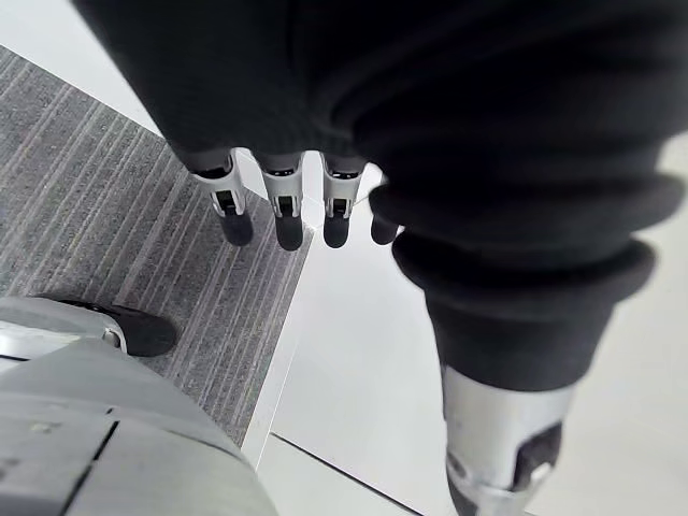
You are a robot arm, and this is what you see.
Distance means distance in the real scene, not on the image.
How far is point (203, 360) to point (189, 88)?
Straight-line distance, point (203, 360) to point (189, 88): 55 centimeters.
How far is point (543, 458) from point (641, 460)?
As the crow flies, point (543, 458) to point (641, 460) is 15 centimeters.
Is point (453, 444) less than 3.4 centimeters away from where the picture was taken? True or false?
False.
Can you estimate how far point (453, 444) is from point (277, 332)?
Point (453, 444) lies at a distance from point (277, 332) of about 56 centimeters.
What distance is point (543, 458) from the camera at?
Looking through the camera, point (543, 458) is about 7 centimeters away.
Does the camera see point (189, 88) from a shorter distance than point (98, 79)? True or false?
True.
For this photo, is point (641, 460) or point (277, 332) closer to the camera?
Measured from the camera, the closer of point (641, 460) and point (277, 332) is point (641, 460).
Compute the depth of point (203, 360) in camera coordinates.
Point (203, 360) has a depth from the camera of 53 centimeters.
